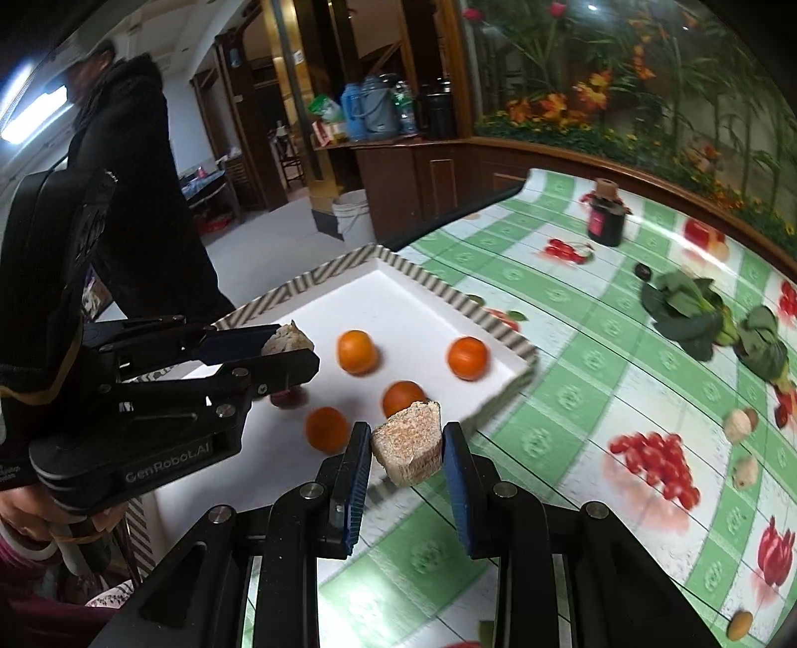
(1) in camera coordinates (x right, y up, z backward), what is the position of the dimpled mandarin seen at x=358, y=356? use cm.
Solution: -3.2, -0.2, -23.4
